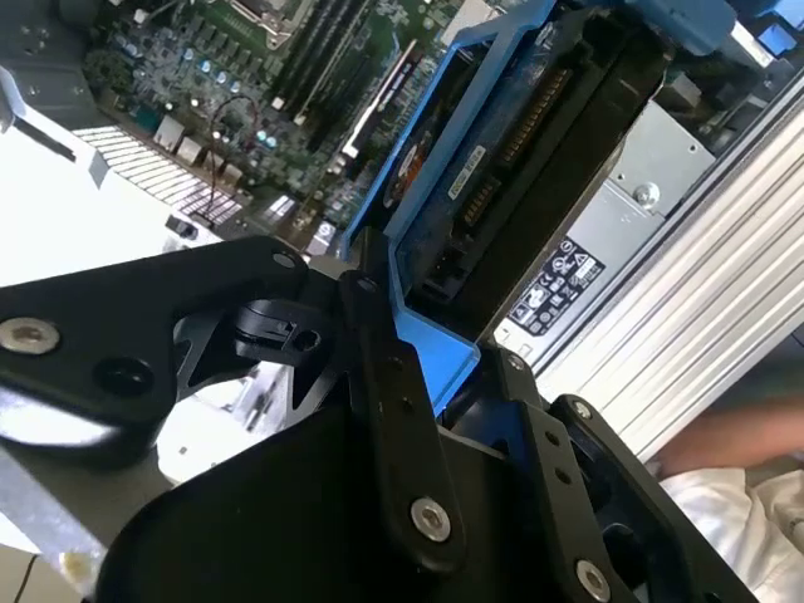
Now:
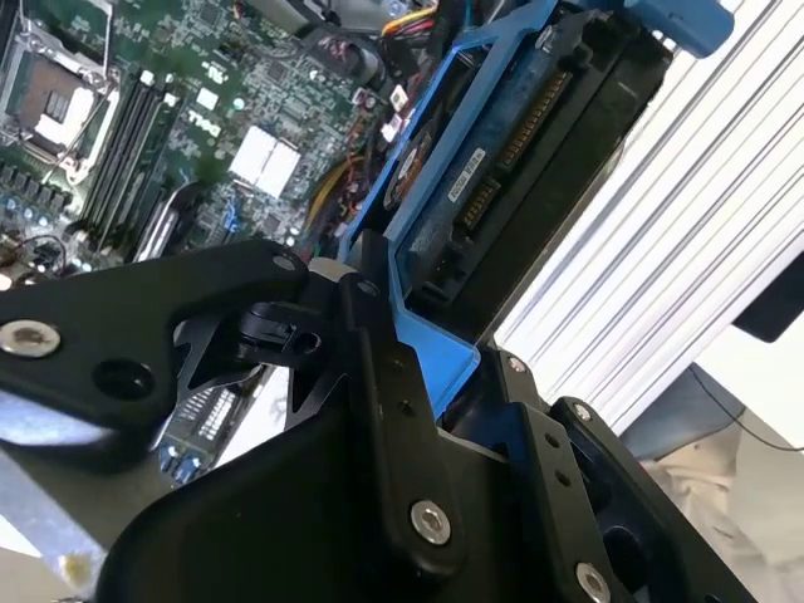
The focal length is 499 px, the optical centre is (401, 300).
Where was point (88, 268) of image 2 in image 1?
[271, 143]
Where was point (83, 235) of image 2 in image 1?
[279, 103]
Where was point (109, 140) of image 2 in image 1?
[317, 1]
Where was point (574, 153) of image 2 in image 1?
moved
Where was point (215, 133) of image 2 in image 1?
[427, 0]
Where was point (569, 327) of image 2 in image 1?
[734, 235]
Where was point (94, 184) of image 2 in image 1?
[295, 48]
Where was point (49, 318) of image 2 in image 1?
on the gripper
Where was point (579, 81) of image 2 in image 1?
moved
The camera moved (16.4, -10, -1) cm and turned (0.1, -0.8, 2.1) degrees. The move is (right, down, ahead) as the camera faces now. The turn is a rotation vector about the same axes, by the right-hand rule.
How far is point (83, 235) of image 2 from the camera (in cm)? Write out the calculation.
In image 1: (279, 103)
Lens distortion: small
Without the rotation = (279, 103) rotated by (-0.1, 0.8, -2.1) degrees = (279, 109)
Parallax in x = 279 - 83 = 196 px
Pixels from centre = 279 - 401 = -122 px
Depth = (focal length * move right - pixels from centre * move ahead) / parallax = (499 * 16.4 - (-122) * (-1)) / 196 = (8183.6 - 122) / 196 = 8061.6 / 196 = 41.1 cm
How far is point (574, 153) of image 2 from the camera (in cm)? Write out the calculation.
In image 1: it moved, so can't triangulate
Depth by eye: about 11.3 cm
